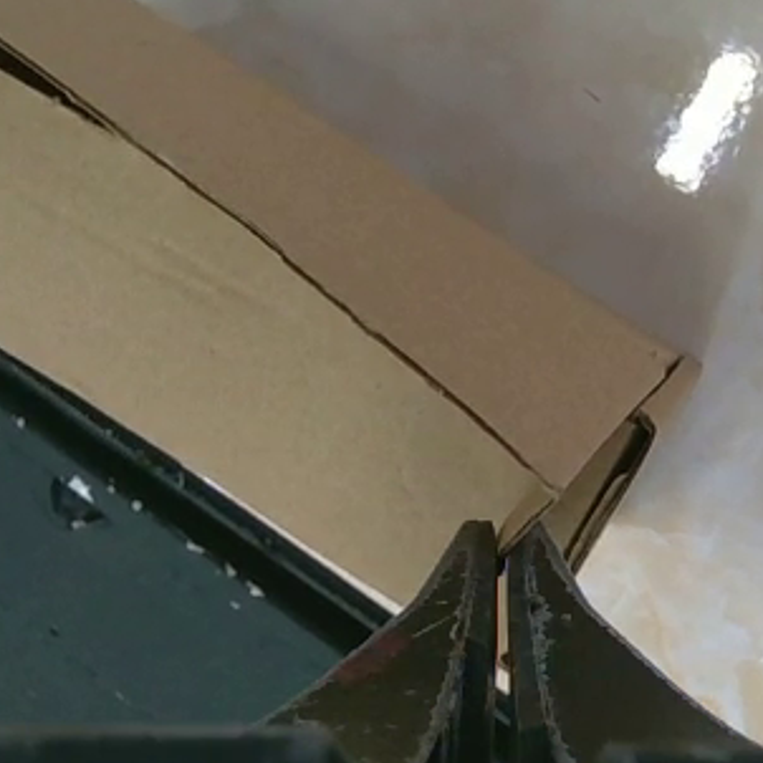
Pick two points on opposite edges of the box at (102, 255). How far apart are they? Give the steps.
True span ≈ 6.9 cm
Endpoints: (32, 365), (227, 61)
Span in the image = √((227 - 32)² + (365 - 61)²) = 361 px
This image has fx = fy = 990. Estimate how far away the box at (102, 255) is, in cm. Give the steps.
Distance = focal length × true span / span in the image = 990 × 6.9 / 361 = 18.9 cm
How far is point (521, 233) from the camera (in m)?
0.249
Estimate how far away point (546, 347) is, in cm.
16.1
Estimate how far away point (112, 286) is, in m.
0.179
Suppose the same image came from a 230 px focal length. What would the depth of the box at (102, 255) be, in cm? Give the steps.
Distance = focal length × true span / span in the image = 230 × 6.9 / 361 = 4.4 cm
